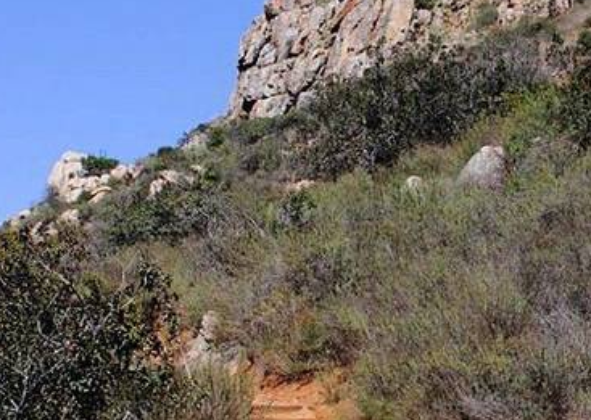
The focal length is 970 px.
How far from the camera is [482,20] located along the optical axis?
32.3 meters

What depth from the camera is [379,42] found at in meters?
34.1

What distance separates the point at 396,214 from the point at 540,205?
7.11 feet

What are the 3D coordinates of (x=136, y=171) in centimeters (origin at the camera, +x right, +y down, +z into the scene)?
(-453, -108, 2885)

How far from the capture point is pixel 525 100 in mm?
14950

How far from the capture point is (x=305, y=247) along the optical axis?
10366 mm

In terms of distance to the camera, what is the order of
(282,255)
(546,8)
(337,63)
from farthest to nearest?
(337,63) → (546,8) → (282,255)

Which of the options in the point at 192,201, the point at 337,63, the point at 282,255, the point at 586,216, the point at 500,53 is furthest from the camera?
the point at 337,63

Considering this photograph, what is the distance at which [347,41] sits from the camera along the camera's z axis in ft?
119

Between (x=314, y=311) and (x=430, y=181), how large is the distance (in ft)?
12.5

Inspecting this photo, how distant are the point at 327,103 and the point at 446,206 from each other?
28.4ft

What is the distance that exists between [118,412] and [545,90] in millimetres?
10444

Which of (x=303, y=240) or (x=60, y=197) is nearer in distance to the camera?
(x=303, y=240)

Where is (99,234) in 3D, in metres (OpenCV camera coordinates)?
(-3.21, 0.42, 16.56)

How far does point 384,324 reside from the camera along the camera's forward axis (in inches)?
316

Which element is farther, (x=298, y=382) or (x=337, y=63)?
(x=337, y=63)

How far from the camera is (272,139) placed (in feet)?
71.9

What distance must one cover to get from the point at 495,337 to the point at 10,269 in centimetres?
430

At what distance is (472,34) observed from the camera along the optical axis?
3173cm

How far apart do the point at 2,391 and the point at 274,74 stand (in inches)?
1301

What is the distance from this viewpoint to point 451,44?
31.0 m

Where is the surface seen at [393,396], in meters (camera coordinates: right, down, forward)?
(0.73, 1.39, 7.10)

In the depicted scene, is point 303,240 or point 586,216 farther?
point 303,240
